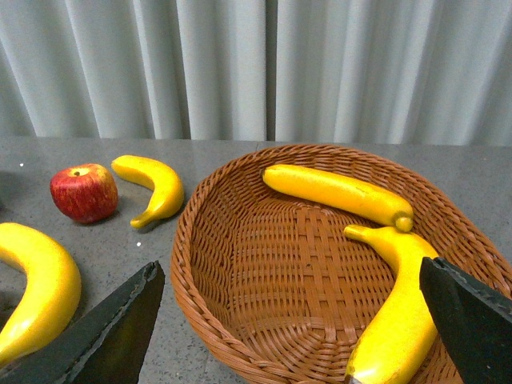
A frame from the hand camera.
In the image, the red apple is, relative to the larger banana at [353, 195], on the left.
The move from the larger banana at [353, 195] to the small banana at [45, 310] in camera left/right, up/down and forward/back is 26.9 centimeters to the left, 8.7 centimeters down and 12.2 centimeters back.
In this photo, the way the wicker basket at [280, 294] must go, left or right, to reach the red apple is left.
